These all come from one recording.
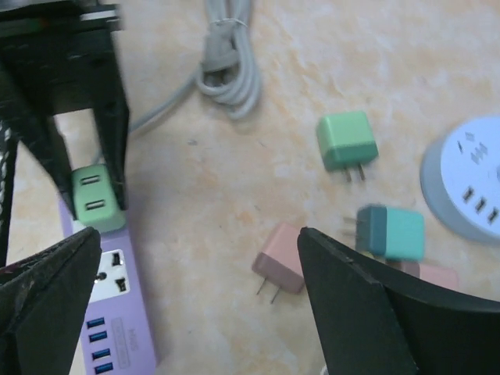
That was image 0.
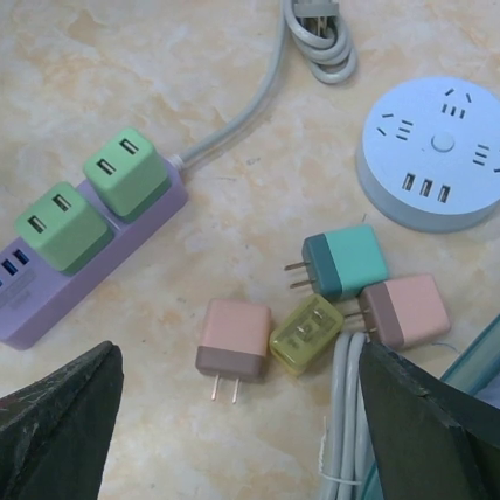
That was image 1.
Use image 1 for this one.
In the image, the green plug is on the left.
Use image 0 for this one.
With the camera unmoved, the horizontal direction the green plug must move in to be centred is right.
